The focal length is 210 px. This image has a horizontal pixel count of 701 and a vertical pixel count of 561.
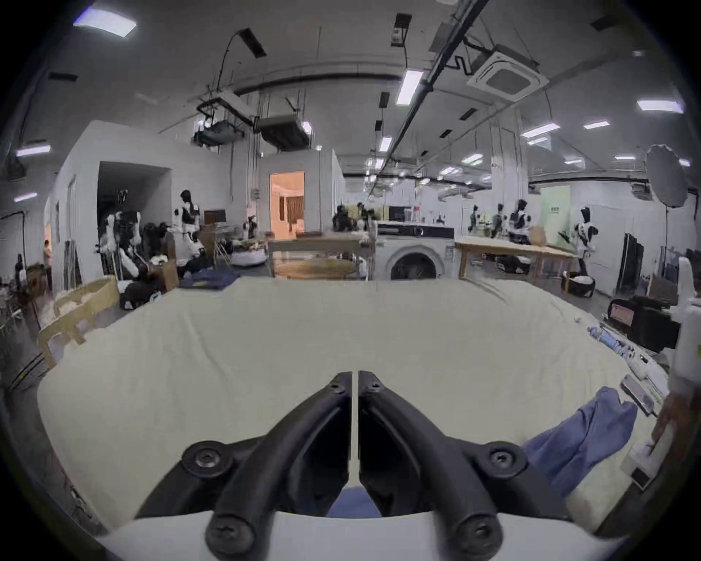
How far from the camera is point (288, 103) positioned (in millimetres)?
5170

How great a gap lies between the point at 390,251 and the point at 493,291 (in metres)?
0.744

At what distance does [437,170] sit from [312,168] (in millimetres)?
5135

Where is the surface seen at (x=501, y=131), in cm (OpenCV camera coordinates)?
(477.9, -474.2, 426.9)

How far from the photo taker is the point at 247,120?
12.693 ft

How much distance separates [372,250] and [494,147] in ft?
22.754

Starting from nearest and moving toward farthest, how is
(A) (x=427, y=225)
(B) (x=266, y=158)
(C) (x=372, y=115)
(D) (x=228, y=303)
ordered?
1. (D) (x=228, y=303)
2. (A) (x=427, y=225)
3. (B) (x=266, y=158)
4. (C) (x=372, y=115)

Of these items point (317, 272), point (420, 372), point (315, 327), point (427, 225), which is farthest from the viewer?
point (317, 272)

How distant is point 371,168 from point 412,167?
1699 millimetres

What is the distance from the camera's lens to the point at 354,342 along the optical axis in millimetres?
488

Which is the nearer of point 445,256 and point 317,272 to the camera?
point 445,256

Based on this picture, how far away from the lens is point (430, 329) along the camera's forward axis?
1.780ft

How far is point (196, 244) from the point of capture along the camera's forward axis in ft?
9.509

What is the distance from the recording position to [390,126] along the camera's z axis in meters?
6.976

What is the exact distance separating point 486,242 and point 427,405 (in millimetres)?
1691

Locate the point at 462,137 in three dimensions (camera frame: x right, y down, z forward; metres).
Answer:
(4.074, -5.260, 5.721)

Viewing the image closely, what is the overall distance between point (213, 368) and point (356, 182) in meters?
8.381

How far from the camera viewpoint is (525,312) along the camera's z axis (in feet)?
1.957

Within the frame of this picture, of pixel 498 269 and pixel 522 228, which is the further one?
pixel 498 269

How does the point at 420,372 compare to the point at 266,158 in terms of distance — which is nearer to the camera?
the point at 420,372

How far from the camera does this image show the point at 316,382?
1.157 feet

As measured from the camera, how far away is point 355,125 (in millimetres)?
7075

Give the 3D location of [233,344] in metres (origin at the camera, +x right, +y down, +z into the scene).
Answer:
(-0.285, 0.156, 0.442)
